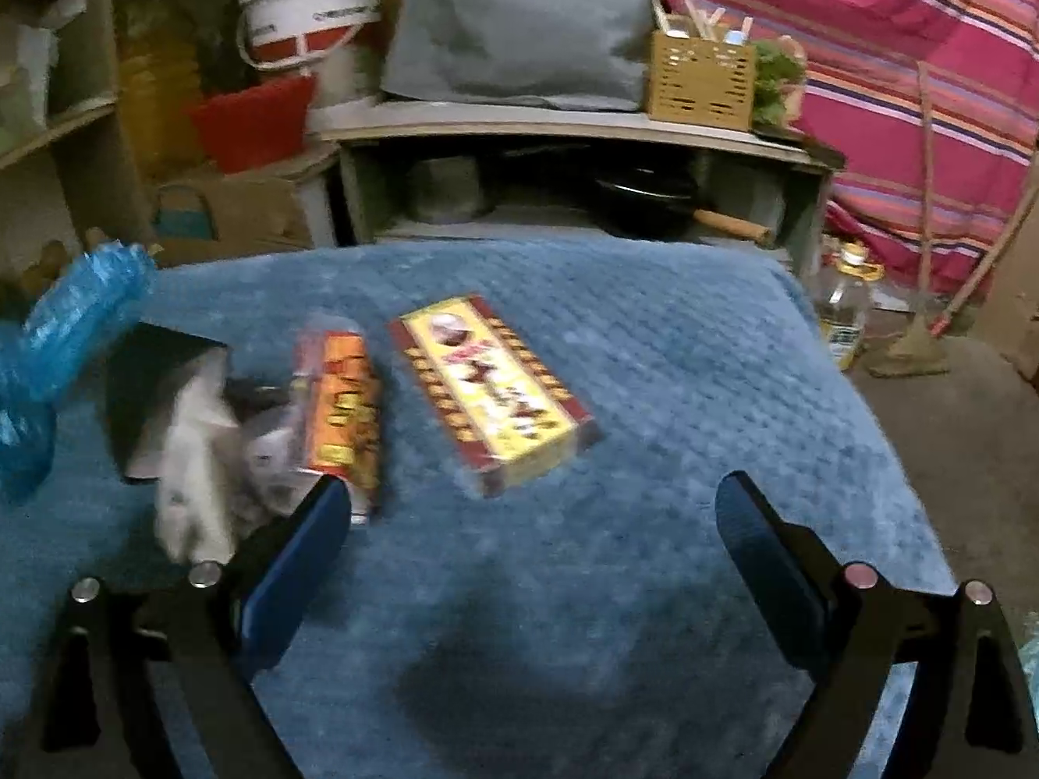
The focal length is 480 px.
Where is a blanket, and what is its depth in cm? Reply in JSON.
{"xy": [686, 334], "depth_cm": 28.2}
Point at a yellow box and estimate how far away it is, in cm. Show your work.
Position in the image: (491, 389)
Edges: (439, 414), (536, 358)
Size in the image = √((536 − 439)² + (414 − 358)²) = 112 px
Physical size ≈ 5.6 cm
Distance from the camera = focal length × physical size ÷ size in the image = 480 × 5.6 ÷ 112 = 24.0 cm
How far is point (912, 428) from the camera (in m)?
0.847
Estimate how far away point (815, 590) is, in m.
0.064
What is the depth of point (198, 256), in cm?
62.7
